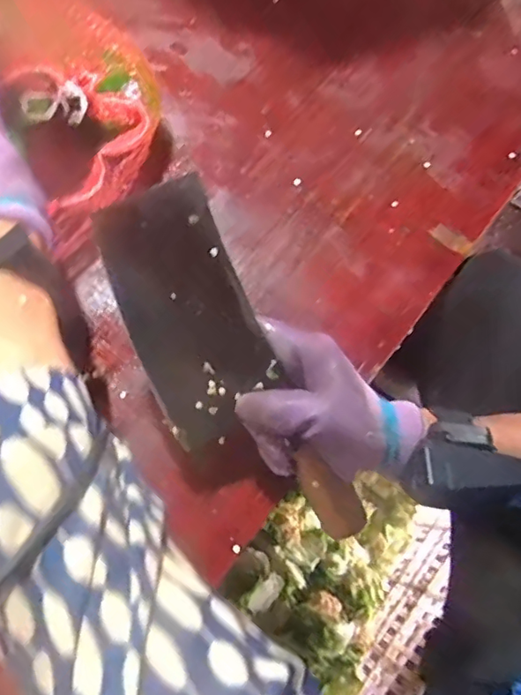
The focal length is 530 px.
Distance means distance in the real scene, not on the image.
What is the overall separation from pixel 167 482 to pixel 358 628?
0.359m

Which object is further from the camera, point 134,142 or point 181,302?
point 134,142

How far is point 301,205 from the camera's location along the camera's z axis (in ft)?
1.419

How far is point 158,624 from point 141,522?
0.039 meters

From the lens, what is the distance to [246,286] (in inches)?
16.03

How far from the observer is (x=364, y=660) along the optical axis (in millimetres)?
581

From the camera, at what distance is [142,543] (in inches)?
6.59

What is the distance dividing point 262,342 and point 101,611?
8.09 inches

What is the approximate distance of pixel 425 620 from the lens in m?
0.539

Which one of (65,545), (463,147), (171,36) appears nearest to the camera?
(65,545)

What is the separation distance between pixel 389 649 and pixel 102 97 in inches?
22.92

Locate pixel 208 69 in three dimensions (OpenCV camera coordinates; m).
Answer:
(-0.046, -0.245, 0.476)

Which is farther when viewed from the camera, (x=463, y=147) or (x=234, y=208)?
(x=463, y=147)

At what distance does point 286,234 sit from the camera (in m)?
0.425

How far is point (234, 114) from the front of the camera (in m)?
0.466

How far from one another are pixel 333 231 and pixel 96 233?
0.637 feet

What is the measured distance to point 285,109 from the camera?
18.17 inches

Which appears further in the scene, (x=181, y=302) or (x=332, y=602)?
(x=332, y=602)

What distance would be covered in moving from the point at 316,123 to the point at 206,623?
420 millimetres

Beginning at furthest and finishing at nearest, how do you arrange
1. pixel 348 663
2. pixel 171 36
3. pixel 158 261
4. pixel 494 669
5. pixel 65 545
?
pixel 348 663, pixel 171 36, pixel 494 669, pixel 158 261, pixel 65 545

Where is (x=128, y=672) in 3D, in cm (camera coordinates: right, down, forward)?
(-3.4, 8.3, 13.2)

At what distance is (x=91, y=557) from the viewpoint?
156 mm

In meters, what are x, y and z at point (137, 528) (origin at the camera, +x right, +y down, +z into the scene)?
(-0.040, 0.060, 0.172)
